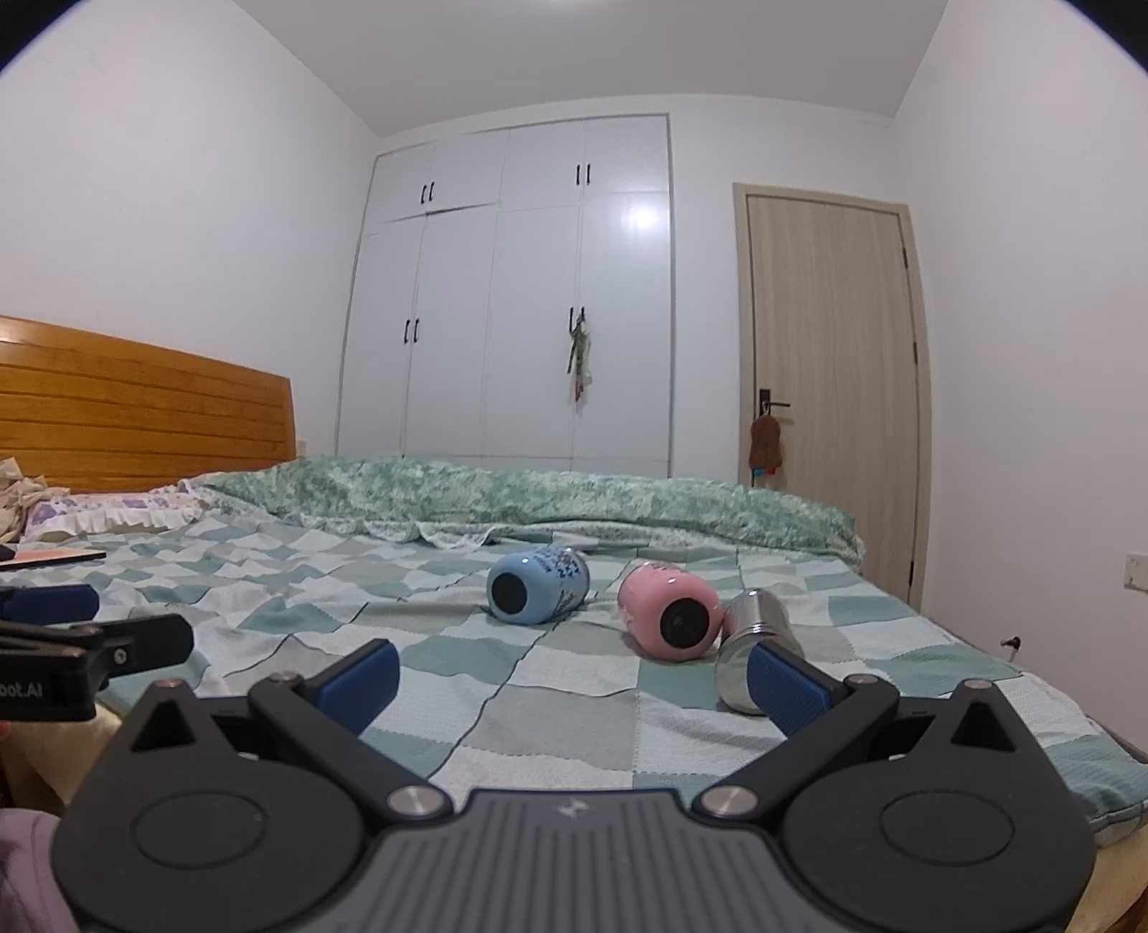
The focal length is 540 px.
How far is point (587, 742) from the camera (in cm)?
29.2
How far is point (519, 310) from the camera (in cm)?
242.6
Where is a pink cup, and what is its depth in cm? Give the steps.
Position in the image: (671, 610)
Opposite edges: (644, 651), (690, 574)
Span in pixels = sqrt((690 - 644)^2 + (651 - 574)^2) = 90 px
Physical span: about 8.0 cm
Depth = focal length * physical span / span in pixels = 540 * 8.0 / 90 = 48.0 cm
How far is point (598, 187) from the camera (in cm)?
231.9
